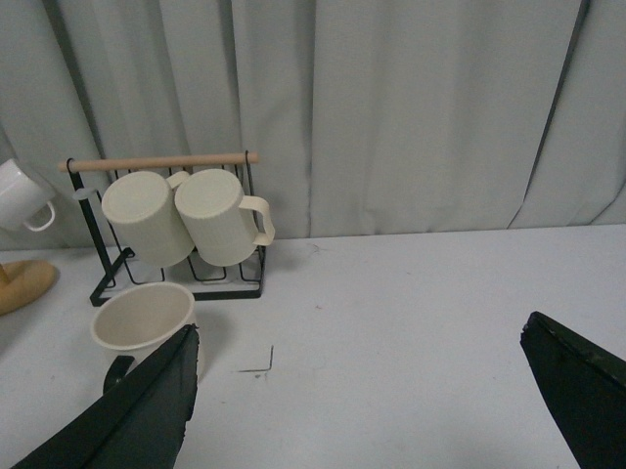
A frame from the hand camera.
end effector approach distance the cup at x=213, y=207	301 millimetres.
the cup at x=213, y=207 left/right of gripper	Left.
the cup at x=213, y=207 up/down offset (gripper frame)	109 millimetres down.
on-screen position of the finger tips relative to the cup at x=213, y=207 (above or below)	Below.
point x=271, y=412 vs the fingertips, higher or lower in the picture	Lower.
